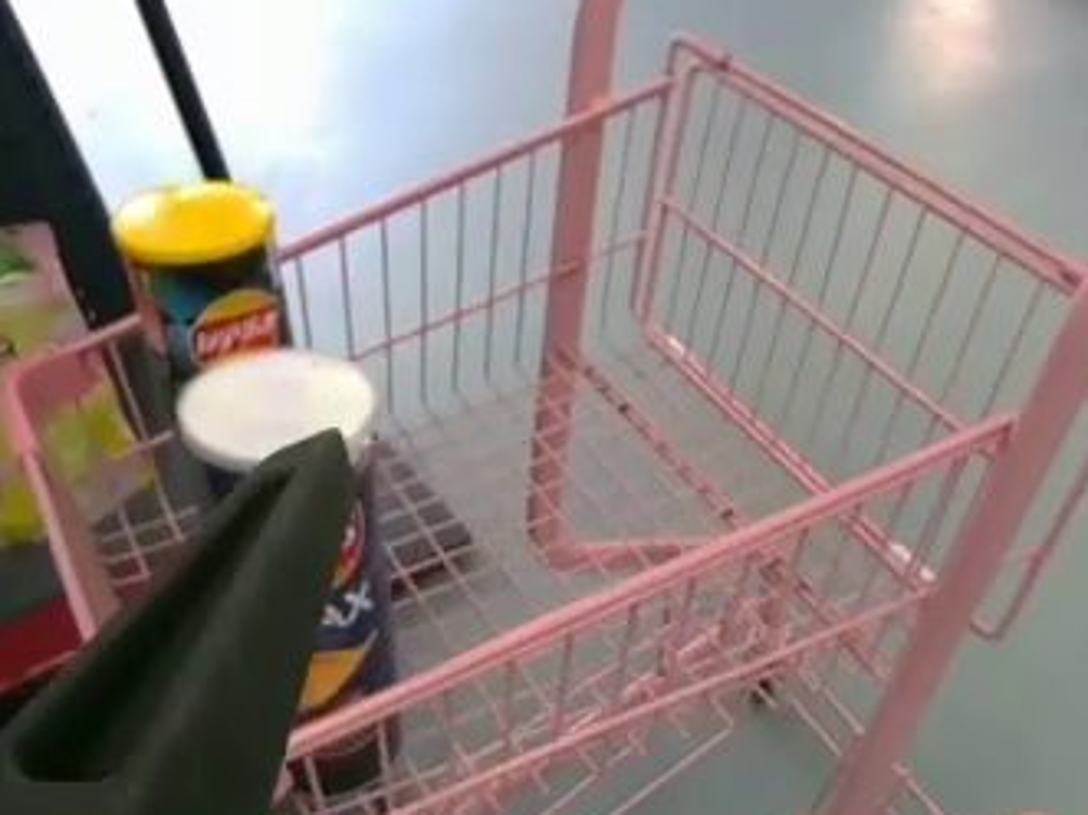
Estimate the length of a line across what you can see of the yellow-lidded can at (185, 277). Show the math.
Real size ≈ 6.1 cm
Opposite edges: (137, 294), (268, 250)
Apparent size = √((268 − 137)² + (294 − 250)²) = 138 px
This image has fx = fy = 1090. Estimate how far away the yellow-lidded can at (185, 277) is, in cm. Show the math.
Depth = focal length × real size ÷ apparent size = 1090 × 6.1 ÷ 138 = 48.2 cm
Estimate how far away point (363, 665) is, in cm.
46.8
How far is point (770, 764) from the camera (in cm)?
115.7
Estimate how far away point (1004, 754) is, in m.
1.189
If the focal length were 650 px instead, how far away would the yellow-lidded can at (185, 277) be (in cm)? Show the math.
Depth = focal length × real size ÷ apparent size = 650 × 6.1 ÷ 138 = 28.7 cm
